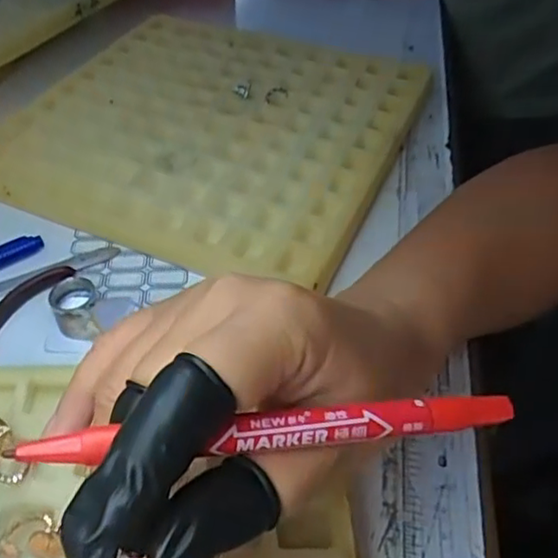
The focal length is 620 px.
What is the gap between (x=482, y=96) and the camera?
638 millimetres

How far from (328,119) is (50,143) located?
0.629ft

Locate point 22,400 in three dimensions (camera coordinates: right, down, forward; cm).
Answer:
(-10.8, 5.1, 25.7)

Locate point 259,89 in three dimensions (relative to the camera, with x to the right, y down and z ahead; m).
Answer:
(-0.015, -0.143, 0.456)

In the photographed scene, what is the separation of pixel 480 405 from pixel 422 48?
1.642ft

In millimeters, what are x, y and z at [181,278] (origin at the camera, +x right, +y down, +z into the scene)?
(-54, -1, 341)

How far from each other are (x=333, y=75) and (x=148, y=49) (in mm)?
158

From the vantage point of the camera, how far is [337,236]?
1.161 feet

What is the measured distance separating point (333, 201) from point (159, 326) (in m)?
0.202

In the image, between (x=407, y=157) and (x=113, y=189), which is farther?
(x=407, y=157)

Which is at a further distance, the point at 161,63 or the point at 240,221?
the point at 161,63

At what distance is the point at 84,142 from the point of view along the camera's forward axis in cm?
40.4

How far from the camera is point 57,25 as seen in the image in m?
0.478

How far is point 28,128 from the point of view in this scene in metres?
0.411

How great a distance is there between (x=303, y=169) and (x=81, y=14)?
25.1 centimetres

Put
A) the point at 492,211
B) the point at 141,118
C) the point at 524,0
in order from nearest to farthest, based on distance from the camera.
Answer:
the point at 492,211, the point at 141,118, the point at 524,0

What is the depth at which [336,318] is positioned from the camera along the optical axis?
0.583 ft

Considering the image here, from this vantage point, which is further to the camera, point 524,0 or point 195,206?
point 524,0

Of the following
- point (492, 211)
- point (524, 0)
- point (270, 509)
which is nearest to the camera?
point (270, 509)

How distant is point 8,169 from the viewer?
15.02 inches

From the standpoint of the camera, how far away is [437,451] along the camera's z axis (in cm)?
28.1

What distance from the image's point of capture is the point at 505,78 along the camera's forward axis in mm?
619

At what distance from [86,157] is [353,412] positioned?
290 mm
